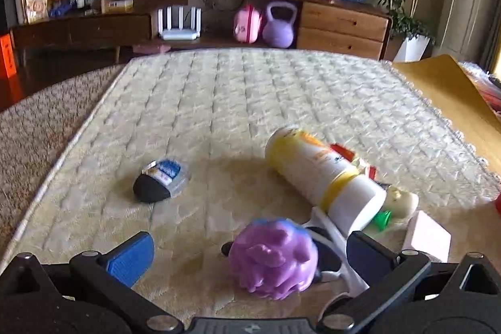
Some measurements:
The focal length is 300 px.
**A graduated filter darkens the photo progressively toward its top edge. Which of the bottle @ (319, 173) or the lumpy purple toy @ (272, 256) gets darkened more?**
the bottle

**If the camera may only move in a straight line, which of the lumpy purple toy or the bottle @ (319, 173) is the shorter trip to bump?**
the lumpy purple toy

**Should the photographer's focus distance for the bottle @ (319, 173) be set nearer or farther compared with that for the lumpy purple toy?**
farther

